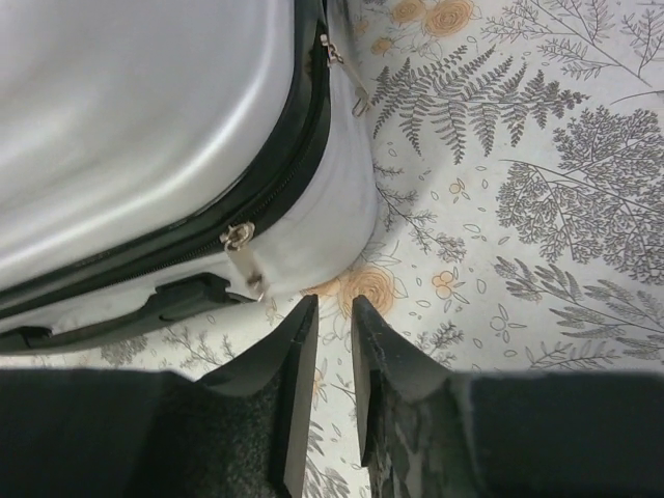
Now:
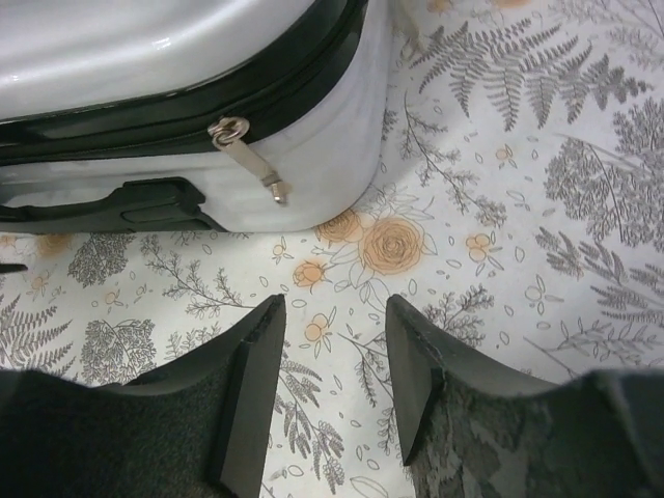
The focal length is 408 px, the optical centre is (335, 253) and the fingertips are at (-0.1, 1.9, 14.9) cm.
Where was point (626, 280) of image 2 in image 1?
[581, 298]
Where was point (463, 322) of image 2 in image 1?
[438, 359]
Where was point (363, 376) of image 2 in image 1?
[356, 420]
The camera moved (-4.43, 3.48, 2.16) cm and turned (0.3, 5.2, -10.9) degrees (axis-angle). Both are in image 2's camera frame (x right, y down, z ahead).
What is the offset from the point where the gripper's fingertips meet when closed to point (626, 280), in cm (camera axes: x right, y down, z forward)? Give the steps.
Match in image 1: (581, 298)
Lens distortion: small
Without the rotation = (581, 298) rotated by (-0.3, -5.2, 10.9) degrees = (521, 338)
Parallax in x = 521 - 626 = -105 px
Pixels from centre = 521 - 335 = 186 px
Depth = (focal length · move right - pixels from centre · move ahead) / parallax = (408 · (-4.43) - 186 · 2.16) / (-105) = (-1807.44 - 401.76) / (-105) = -2209.2 / (-105) = 21.0 cm
Right of the camera ≈ 15.2 cm
Down from the camera ≈ 1.4 cm
From the fingertips = (right, down, depth) - fingertips = (15.2, 1.4, 21.0) - (-0.1, 1.9, 14.9) = (15.3, -0.5, 6.1) cm
If I closed now, would that point be between the fingertips? no
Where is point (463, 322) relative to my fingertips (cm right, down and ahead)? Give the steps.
Match in image 1: (438, 359)
Lens distortion: small
Without the rotation = (438, 359) rotated by (-0.3, -5.2, 10.9) degrees = (378, 373)
Parallax in x = 378 - 463 = -85 px
Pixels from centre = 378 - 335 = 43 px
Depth = (focal length · move right - pixels from centre · move ahead) / parallax = (408 · (-4.43) - 43 · 2.16) / (-85) = (-1807.44 - 92.88) / (-85) = -1900.32 / (-85) = 22.4 cm
Right of the camera = (x - centre x) · depth / focal length = (463 - 335) · 22.4 / 408 = 7.0 cm
Down from the camera = (y - centre y) · depth / focal length = (322 - 253) · 22.4 / 408 = 3.8 cm
From the fingertips = (right, down, depth) - fingertips = (7.0, 3.8, 22.4) - (-0.1, 1.9, 14.9) = (7.1, 1.9, 7.5) cm
If I closed now, would that point be between the fingertips? no
